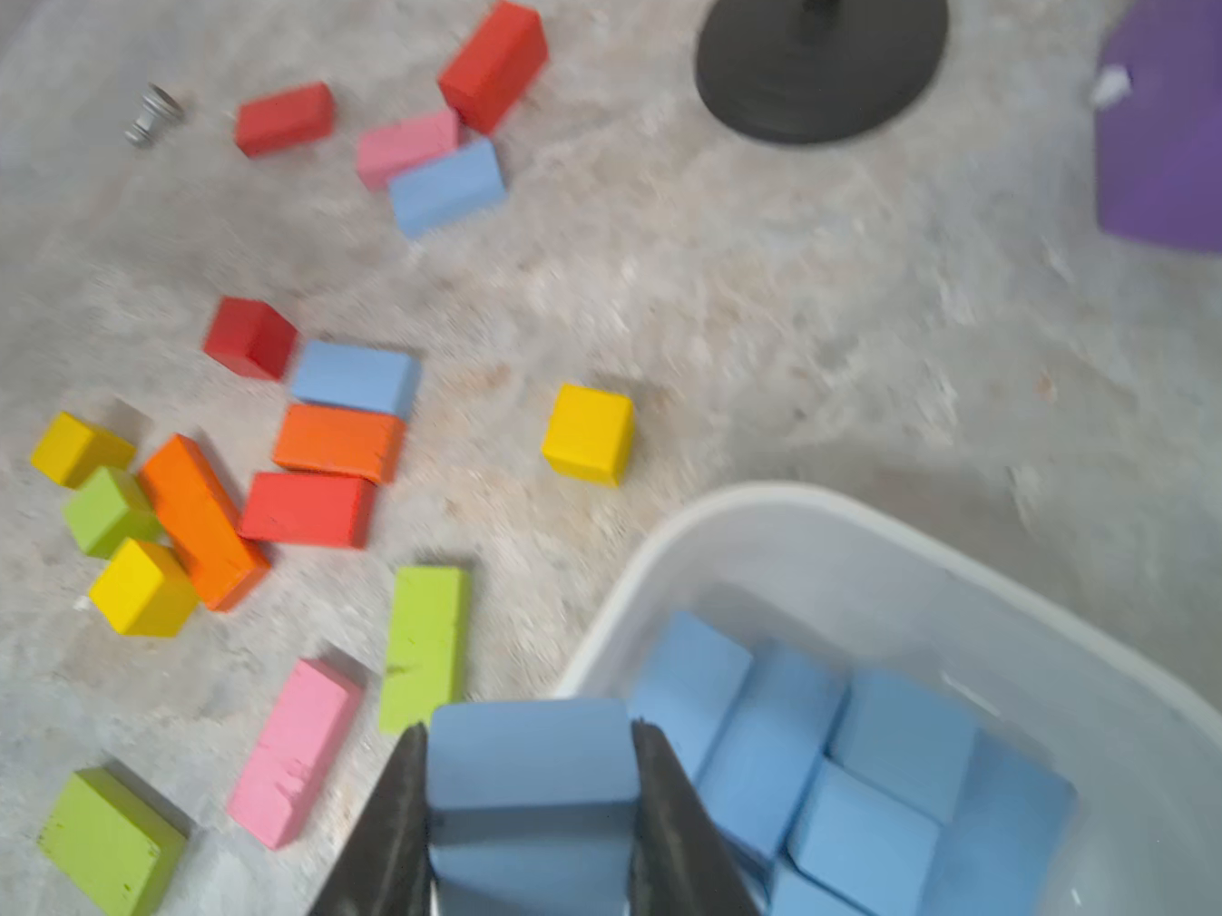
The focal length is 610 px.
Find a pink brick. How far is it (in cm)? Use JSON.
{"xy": [406, 146], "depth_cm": 35.5}
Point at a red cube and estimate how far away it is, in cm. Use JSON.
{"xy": [248, 338], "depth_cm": 31.6}
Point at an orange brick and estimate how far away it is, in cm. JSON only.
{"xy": [339, 442], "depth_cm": 29.7}
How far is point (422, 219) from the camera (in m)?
0.34
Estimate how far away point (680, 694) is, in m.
0.20
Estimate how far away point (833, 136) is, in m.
0.29
